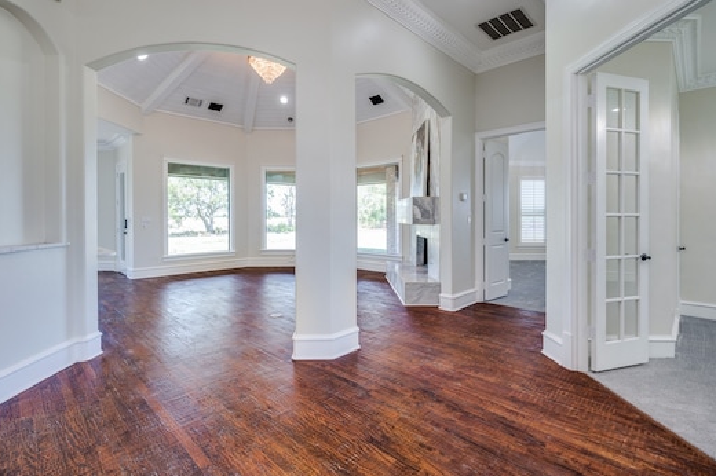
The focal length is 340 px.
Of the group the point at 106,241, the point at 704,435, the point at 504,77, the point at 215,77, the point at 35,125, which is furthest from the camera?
the point at 106,241

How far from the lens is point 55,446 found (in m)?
1.86

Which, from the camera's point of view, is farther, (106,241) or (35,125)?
(106,241)

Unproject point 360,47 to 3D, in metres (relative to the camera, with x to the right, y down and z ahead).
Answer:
(0.01, -1.79, 3.08)

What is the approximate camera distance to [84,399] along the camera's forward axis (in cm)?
232

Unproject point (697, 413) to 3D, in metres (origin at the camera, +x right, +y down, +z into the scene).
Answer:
(2.13, 1.09, 2.32)

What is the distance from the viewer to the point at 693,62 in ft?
12.6

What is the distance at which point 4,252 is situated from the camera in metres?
2.24

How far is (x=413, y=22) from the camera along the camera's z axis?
11.8ft

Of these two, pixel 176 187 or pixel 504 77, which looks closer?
pixel 504 77

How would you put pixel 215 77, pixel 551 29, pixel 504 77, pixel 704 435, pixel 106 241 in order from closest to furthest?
pixel 704 435, pixel 551 29, pixel 504 77, pixel 215 77, pixel 106 241

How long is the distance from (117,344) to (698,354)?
5350 mm

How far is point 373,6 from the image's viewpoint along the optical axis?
318 centimetres

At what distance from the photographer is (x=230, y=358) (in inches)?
118

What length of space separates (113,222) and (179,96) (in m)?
3.42

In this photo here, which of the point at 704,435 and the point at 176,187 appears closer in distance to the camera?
the point at 704,435

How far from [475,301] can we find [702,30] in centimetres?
375

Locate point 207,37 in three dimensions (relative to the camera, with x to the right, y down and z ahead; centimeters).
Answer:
(-129, -171, 275)

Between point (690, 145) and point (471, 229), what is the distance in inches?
111

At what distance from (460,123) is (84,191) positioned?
4.24 meters

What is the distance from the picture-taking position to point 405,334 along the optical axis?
3.67m

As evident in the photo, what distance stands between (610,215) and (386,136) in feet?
15.6

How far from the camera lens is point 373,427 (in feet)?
6.83
